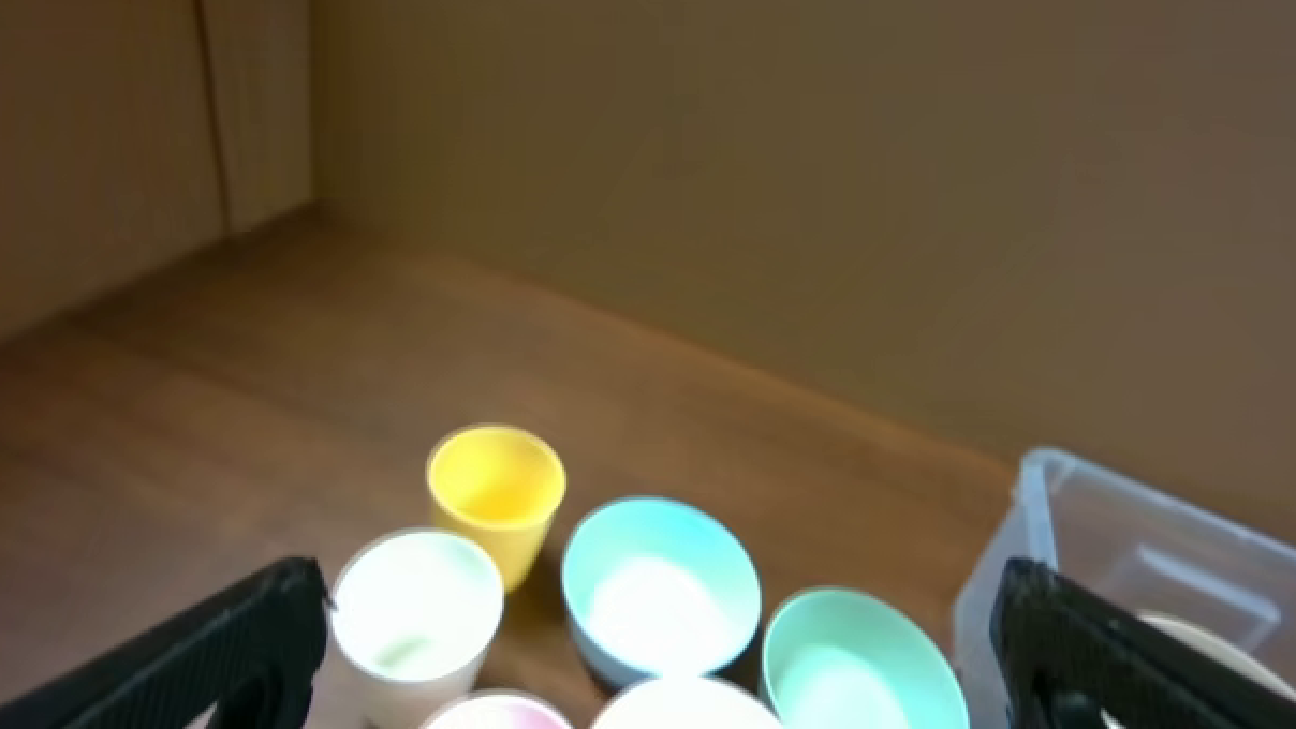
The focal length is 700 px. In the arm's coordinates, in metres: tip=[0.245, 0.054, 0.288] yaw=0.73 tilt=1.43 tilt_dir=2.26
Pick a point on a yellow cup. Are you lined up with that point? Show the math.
Yellow cup: pixel (494, 472)
Where the gripper would land, going straight down: below the picture
Gap right in the picture ≈ -0.046 m
Gap up in the picture ≈ 0.252 m
Picture right, in the arm's axes = (cos(yaw), sin(yaw)) = (cos(0.73), sin(0.73)) = (0.745, 0.667)
Picture up, in the arm's axes = (-sin(yaw), cos(yaw)) = (-0.667, 0.745)
Move = gap right × picture right + gap up × picture up = -0.046 × (0.745, 0.667) + 0.252 × (-0.667, 0.745) = (-0.202, 0.157) m
Goal = tip + move = (0.245, 0.054) + (-0.202, 0.157) = (0.043, 0.211) m
Length of the move = √((-0.202)² + 0.157²) = 0.256 m
Lined up (within 0.02 m)? 0.256 ≥ 0.02, so no
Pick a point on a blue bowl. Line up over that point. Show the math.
Blue bowl: pixel (659, 577)
Where the gripper would land, going straight down: below the picture
Gap right in the picture ≈ 0.072 m
Gap up in the picture ≈ 0.233 m
Picture right, in the arm's axes = (cos(yaw), sin(yaw)) = (cos(0.73), sin(0.73)) = (0.745, 0.667)
Picture up, in the arm's axes = (-sin(yaw), cos(yaw)) = (-0.667, 0.745)
Move = gap right × picture right + gap up × picture up = 0.072 × (0.745, 0.667) + 0.233 × (-0.667, 0.745) = (-0.102, 0.222) m
Goal = tip + move = (0.245, 0.054) + (-0.102, 0.222) = (0.143, 0.276) m
Length of the move = √((-0.102)² + 0.222²) = 0.244 m
Lined up already (within 0.02 m)? 0.244 ≥ 0.02, so no
